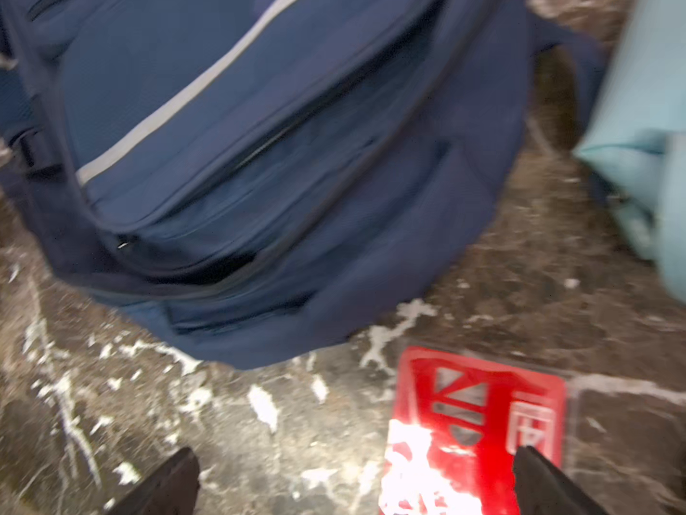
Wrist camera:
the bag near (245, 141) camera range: 15.7 cm.
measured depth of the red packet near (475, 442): 15.6 cm.
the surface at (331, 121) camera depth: 14.9 cm.
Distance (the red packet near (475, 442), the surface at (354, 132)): 14.9 cm.
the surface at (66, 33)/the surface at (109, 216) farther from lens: The surface at (66, 33).
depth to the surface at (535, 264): 16.6 cm.
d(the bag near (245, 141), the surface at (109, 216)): 9.2 cm.
